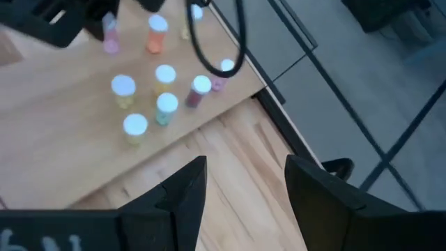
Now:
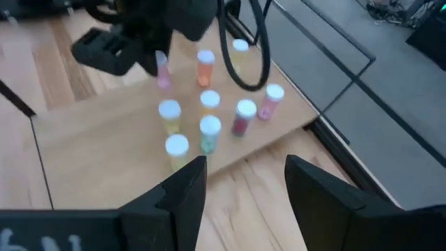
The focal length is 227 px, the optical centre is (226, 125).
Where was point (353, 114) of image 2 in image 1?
[291, 70]
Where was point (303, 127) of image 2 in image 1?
[251, 97]
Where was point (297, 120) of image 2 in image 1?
[246, 91]
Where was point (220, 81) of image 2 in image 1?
[172, 48]
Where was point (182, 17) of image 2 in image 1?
out of view
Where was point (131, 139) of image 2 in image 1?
[79, 112]
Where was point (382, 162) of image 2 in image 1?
[309, 114]
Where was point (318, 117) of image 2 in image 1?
[264, 88]
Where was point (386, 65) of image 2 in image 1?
[323, 23]
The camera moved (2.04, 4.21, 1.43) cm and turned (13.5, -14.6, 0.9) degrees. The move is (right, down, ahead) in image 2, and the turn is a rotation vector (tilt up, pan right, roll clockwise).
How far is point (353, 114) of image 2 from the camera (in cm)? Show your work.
Same point in image 1: (291, 70)
Lens distortion: small
With the camera's turn undone = (291, 70) rotated by (-13.5, 14.6, -0.9) degrees = (356, 120)
Shift in y = 120 - 114 = 6 px, too small to triangulate
Estimated depth ~ 161.2 cm
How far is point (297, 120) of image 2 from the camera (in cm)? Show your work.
Same point in image 1: (246, 91)
Lens distortion: small
With the camera's turn undone = (246, 91) rotated by (-13.5, 14.6, -0.9) degrees = (307, 144)
Shift in y = 144 - 120 = 24 px
Pixels from centre = 144 - 125 = 19 px
Depth = (focal length * move down - pixels from centre * move ahead) / shift = (227 * 4.21 - 19 * 1.43) / 24 = (955.67 - 27.17) / 24 = 928.5 / 24 = 38.7 cm
